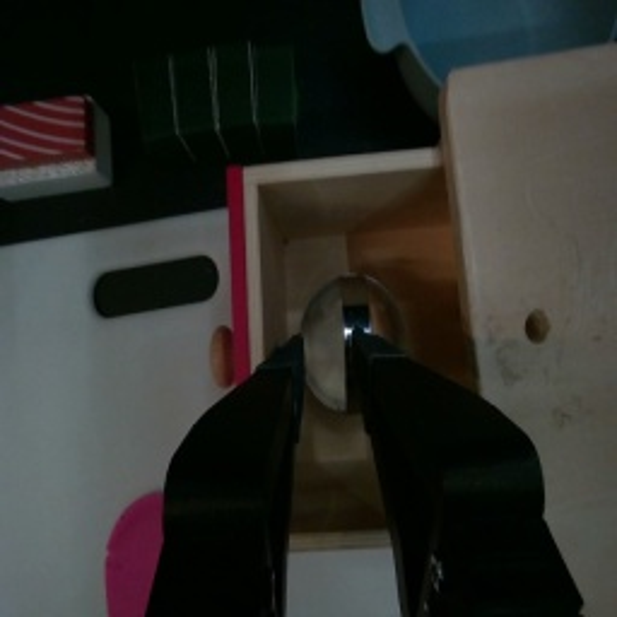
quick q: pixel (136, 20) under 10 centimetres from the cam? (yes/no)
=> no
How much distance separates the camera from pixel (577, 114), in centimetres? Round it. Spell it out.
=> thirteen centimetres
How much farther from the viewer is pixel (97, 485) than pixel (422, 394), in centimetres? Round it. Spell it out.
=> fourteen centimetres
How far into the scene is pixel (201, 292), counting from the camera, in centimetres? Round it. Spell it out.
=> twenty-three centimetres
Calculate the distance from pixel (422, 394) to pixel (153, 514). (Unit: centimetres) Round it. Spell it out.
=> twenty centimetres
